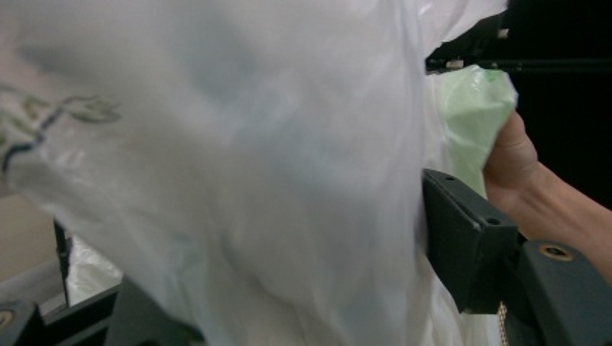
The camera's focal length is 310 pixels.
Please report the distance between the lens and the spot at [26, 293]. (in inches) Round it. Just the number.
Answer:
54
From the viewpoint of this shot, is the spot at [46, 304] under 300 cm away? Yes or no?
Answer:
Yes.
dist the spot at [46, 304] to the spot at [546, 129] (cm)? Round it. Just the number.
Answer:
216
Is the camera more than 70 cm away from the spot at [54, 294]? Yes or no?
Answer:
Yes.
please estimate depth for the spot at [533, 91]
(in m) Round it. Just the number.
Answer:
1.00
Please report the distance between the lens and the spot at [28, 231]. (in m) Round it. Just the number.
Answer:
1.32
